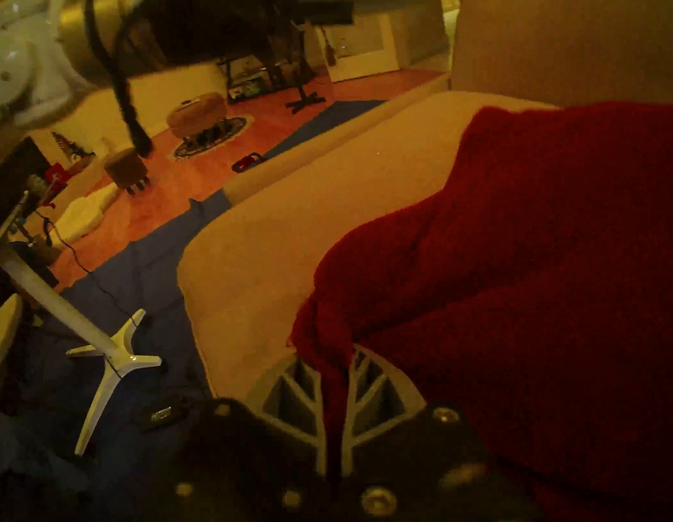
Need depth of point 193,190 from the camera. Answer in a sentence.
The depth is 237 cm.
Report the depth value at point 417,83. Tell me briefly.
Maybe 265 cm.
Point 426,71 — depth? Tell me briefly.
Approximately 281 cm.
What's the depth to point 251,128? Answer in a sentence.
It's roughly 310 cm from the lens.
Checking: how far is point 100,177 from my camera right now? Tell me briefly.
356 cm or so.
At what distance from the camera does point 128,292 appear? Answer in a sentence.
The depth is 160 cm.
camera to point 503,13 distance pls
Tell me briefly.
Somewhere near 54 cm.
